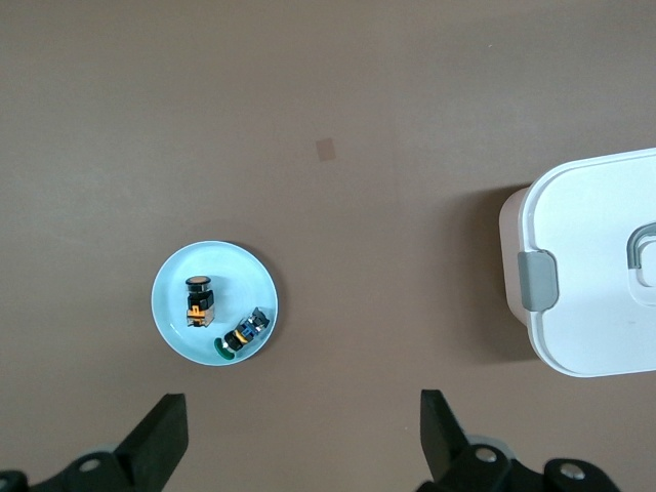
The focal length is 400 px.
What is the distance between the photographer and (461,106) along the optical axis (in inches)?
21.56

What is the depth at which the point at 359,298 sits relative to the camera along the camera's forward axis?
58.4 cm

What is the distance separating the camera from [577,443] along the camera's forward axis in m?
0.597

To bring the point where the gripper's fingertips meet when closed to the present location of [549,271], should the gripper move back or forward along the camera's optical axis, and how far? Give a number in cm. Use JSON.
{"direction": "forward", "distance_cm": 24.8}

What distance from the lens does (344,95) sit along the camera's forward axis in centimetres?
55.1

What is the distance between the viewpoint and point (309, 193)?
569mm

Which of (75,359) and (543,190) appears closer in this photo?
(543,190)

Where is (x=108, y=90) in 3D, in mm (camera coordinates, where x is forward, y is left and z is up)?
(562, 318, 228)

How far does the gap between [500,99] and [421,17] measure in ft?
0.510

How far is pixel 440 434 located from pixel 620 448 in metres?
0.668

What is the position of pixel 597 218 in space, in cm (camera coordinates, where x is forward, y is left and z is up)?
(40.6, -27.4, 3.3)

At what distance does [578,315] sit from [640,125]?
0.315 m

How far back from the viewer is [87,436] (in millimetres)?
625

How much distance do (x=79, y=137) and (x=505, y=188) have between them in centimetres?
61.7

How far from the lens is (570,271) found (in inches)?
16.26

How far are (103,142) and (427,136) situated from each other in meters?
0.466

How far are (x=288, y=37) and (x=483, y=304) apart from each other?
0.469 metres

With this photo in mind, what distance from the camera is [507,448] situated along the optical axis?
1.978 ft

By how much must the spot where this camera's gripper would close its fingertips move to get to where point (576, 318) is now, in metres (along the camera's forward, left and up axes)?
(0.255, -0.271, -0.010)

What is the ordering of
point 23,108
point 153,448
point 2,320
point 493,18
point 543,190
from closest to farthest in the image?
point 153,448 → point 543,190 → point 493,18 → point 23,108 → point 2,320

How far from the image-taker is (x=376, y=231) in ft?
1.875

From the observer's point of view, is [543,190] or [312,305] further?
[312,305]

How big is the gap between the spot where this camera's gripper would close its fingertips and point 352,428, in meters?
0.494

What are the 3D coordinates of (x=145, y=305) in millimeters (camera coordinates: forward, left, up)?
(597, 281, -84)

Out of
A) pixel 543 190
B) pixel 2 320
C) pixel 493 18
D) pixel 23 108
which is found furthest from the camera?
pixel 2 320

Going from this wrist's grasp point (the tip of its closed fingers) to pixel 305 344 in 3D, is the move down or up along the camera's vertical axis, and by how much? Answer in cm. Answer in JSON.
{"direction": "down", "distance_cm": 7.9}

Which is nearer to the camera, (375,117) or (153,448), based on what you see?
(153,448)
